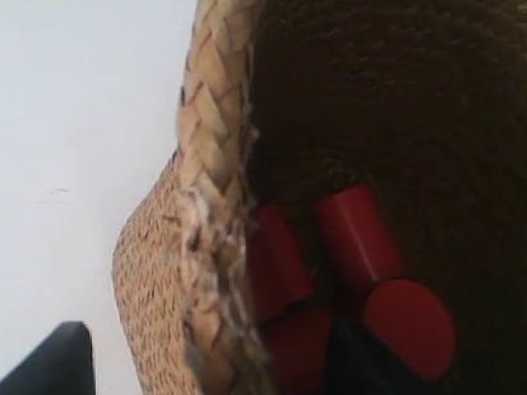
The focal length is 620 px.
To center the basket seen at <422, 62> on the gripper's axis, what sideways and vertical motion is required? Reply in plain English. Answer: The alignment correction needed for the basket seen at <422, 62> in the tool frame is 94 millimeters right and 32 millimeters up.
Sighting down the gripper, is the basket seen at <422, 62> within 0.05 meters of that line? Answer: no
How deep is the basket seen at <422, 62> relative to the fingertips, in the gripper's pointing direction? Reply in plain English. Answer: Measured along the approach axis, the fingertips are short of the basket seen at <422, 62> by 176 millimeters.
